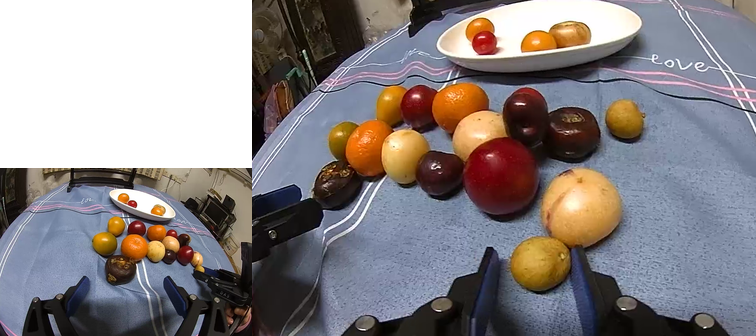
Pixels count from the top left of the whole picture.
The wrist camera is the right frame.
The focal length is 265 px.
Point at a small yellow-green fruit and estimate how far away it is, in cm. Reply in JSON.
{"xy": [541, 264], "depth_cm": 10.7}
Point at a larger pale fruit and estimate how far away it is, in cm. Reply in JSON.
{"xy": [581, 208], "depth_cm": 11.6}
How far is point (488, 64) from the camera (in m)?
0.22
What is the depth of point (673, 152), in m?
0.16
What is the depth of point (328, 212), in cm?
16.9
